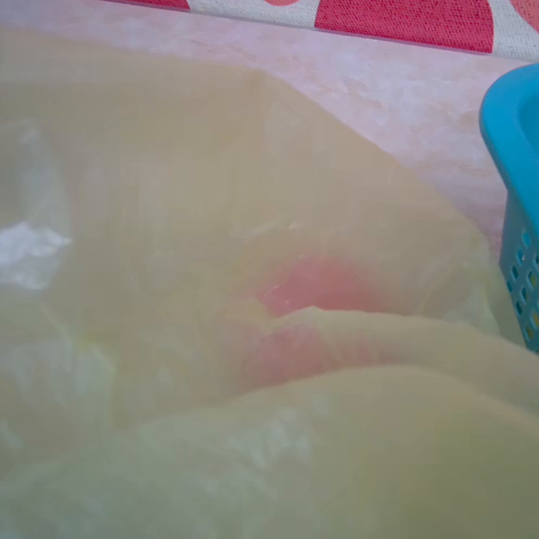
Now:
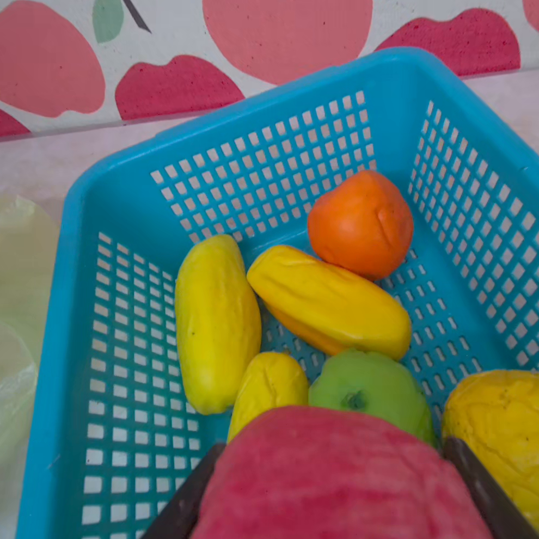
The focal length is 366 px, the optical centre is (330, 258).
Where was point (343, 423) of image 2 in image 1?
moved
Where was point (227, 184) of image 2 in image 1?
out of view
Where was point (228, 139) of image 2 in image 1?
out of view
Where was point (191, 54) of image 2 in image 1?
out of view
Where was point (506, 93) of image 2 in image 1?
out of view
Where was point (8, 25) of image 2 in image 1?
out of view
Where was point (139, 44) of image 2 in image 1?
out of view
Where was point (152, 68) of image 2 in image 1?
out of view
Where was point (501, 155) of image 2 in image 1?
out of view
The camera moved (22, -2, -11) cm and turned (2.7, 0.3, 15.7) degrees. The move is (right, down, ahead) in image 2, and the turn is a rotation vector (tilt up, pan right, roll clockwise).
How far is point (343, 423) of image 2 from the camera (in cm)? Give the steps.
Match in image 1: it moved, so can't triangulate
Estimated depth ≈ 7.8 cm
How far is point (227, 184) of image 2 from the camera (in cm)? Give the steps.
Match in image 1: out of view, so can't triangulate
Estimated depth ≈ 28.4 cm
